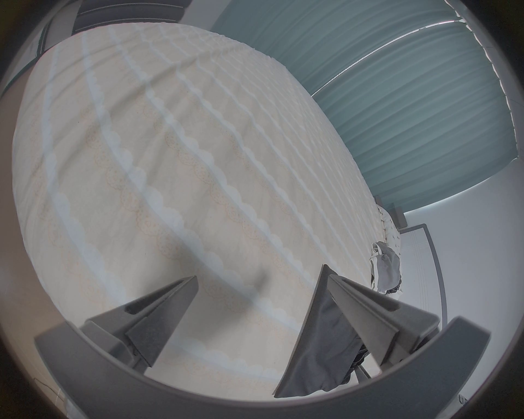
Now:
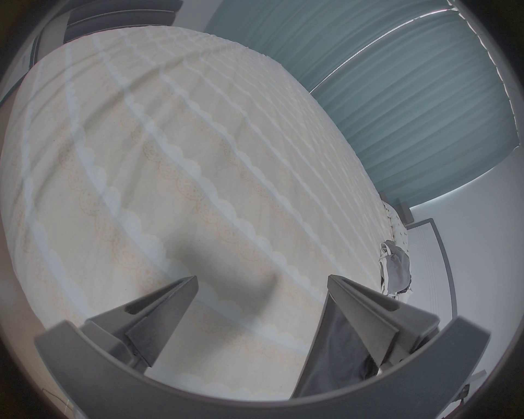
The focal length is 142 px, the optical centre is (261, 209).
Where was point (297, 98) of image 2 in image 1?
[299, 101]
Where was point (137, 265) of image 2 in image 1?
[158, 233]
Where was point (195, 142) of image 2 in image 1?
[209, 136]
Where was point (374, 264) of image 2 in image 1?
[364, 261]
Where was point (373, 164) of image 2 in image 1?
[370, 169]
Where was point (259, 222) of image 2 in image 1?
[260, 208]
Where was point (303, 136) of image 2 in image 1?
[302, 137]
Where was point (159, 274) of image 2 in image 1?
[176, 242]
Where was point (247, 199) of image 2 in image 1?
[251, 188]
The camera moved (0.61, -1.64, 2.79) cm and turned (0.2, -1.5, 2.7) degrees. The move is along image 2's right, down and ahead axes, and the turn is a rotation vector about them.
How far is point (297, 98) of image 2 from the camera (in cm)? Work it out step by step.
In image 1: (299, 101)
Lens distortion: too large to triangulate
Estimated depth ≈ 51.1 cm
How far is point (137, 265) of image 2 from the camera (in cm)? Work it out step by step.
In image 1: (158, 233)
Lens distortion: too large to triangulate
Estimated depth ≈ 8.0 cm
